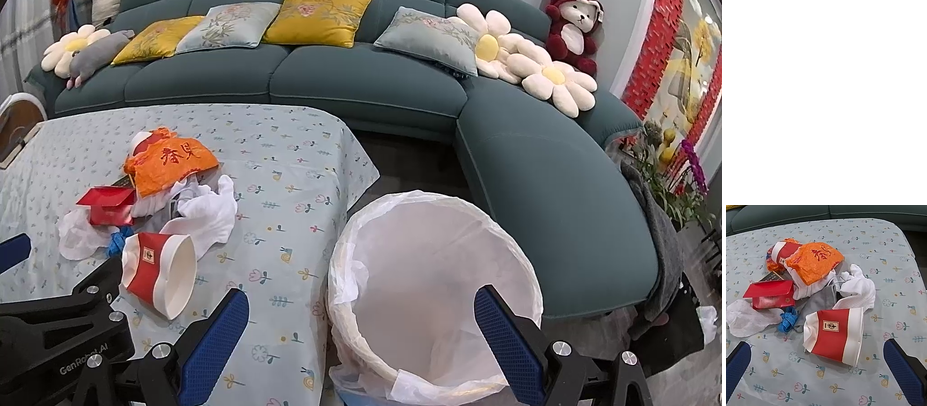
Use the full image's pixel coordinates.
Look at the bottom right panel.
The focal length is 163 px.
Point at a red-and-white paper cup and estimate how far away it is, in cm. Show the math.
Location: (835, 334)
Edge pixels: (831, 360), (834, 309)
Apparent span = sqrt((834 - 831)**2 + (360 - 309)**2) = 51 px
True span ~ 7.4 cm
Depth = focal length * true span / apparent span = 163 * 7.4 / 51 = 23.7 cm
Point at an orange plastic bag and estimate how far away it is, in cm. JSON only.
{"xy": [815, 261], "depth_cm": 27.8}
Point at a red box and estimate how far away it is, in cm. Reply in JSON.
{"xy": [771, 296], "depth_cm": 26.9}
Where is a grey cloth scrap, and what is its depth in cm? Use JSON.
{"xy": [821, 300], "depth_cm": 28.4}
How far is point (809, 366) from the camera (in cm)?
23.4
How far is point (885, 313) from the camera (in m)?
0.265
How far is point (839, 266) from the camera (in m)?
0.360
